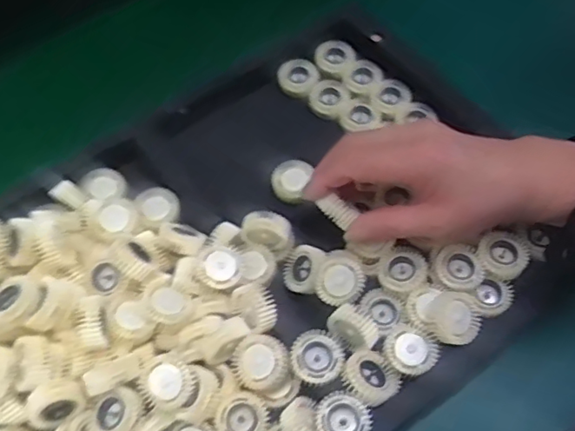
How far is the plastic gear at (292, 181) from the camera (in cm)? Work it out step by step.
Edges: (300, 160), (283, 201)
Actual span ≈ 3.2 cm
Span in pixels = √((300 - 283)² + (201 - 160)²) = 44 px
Focal length ≈ 590 px
Depth = focal length · actual span / span in pixels = 590 · 3.2 / 44 = 42.9 cm
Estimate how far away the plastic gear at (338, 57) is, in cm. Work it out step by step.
Edges: (318, 45), (347, 69)
Actual span ≈ 2.9 cm
Span in pixels = √((347 - 318)² + (69 - 45)²) = 38 px
Depth = focal length · actual span / span in pixels = 590 · 2.9 / 38 = 45.0 cm
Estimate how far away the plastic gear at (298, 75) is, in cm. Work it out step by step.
Edges: (276, 77), (320, 77)
Actual span ≈ 3.4 cm
Span in pixels = 320 - 276 = 44 px
Depth = focal length · actual span / span in pixels = 590 · 3.4 / 44 = 45.6 cm
